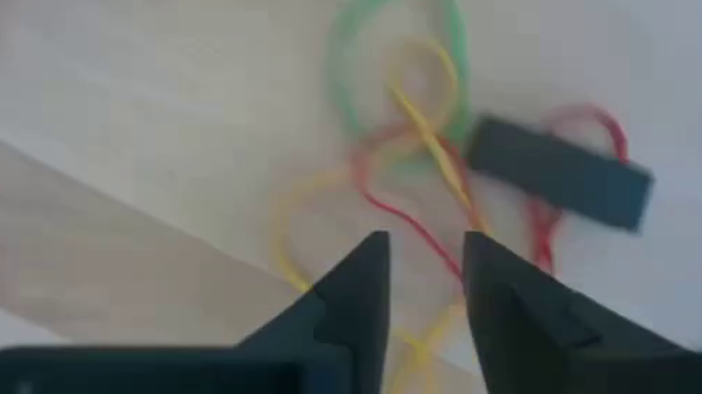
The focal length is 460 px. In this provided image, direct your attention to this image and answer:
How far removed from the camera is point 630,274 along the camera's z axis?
0.16 m

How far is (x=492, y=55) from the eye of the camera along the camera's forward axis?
0.15 metres

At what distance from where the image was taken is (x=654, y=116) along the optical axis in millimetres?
160

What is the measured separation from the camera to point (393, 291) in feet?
0.52

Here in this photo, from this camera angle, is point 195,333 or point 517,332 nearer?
point 517,332

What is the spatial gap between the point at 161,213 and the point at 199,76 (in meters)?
0.05

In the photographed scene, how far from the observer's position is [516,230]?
0.524 feet

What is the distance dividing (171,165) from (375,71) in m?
0.07

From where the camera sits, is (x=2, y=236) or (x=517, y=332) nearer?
(x=517, y=332)

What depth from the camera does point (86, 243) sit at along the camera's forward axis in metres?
0.15

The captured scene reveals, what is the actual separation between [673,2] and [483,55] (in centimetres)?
7.5

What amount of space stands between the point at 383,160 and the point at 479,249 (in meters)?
0.07

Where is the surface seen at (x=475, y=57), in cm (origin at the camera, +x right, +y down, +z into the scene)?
(4.3, -4.8, 15.5)

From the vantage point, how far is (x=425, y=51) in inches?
6.05

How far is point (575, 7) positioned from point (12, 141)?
0.19m

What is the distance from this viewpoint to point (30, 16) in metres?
0.15

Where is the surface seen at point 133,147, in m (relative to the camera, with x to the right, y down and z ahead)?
(-0.070, -0.016, 0.152)

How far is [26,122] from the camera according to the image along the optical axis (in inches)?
5.89

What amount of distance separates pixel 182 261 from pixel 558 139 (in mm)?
130

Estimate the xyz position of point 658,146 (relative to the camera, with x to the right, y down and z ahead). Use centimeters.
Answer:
(11.4, -1.9, 16.1)
